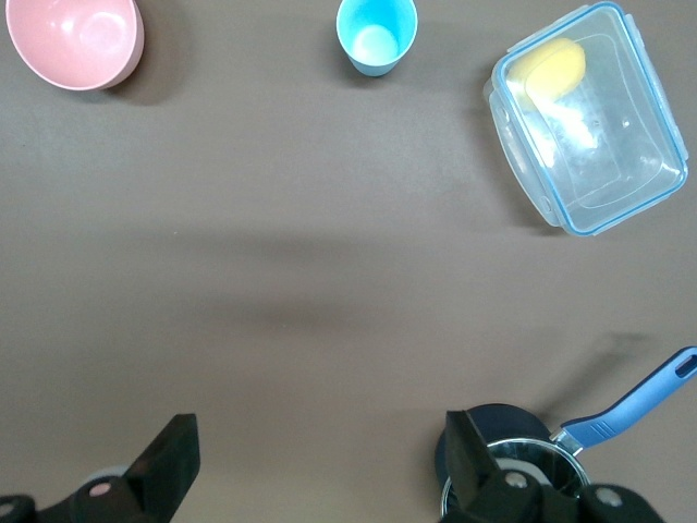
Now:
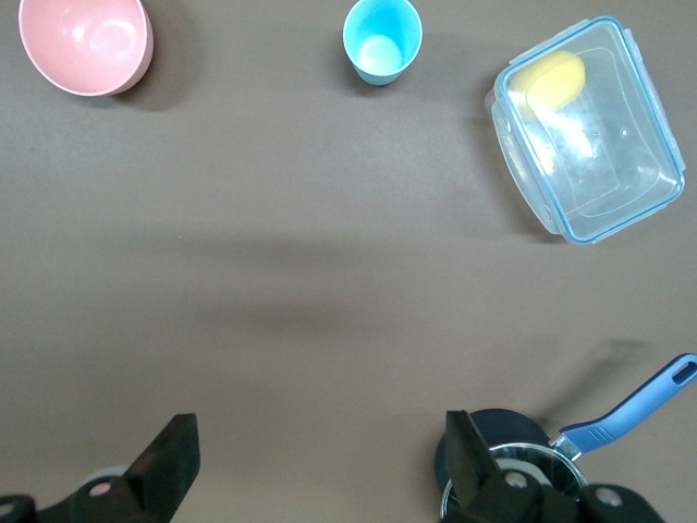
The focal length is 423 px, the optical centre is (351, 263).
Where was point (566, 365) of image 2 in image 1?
[568, 359]
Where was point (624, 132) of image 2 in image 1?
[626, 121]
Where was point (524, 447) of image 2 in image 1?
[525, 442]
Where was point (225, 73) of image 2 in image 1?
[218, 66]
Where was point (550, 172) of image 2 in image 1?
[550, 164]
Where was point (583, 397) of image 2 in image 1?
[584, 391]
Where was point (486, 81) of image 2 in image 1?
[484, 70]
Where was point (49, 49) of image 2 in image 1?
[38, 43]
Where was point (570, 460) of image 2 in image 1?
[571, 455]
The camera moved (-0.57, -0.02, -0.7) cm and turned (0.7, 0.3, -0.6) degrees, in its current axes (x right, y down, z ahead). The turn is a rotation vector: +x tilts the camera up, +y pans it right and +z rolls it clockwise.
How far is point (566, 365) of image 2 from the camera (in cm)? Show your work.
Match in image 1: (568, 359)
Lens distortion: small
Without the rotation = (568, 359) rotated by (-0.7, -0.3, 0.6) degrees = (565, 366)
Parallax in x = 565 - 566 = -1 px, too small to triangulate
Estimated depth: about 54.3 cm
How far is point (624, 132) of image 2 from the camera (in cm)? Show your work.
Match in image 1: (626, 121)
Lens distortion: small
Without the rotation = (626, 121) rotated by (-0.7, -0.3, 0.6) degrees = (623, 130)
Parallax in y = 130 - 132 = -2 px, too small to triangulate
Estimated depth: about 43.9 cm
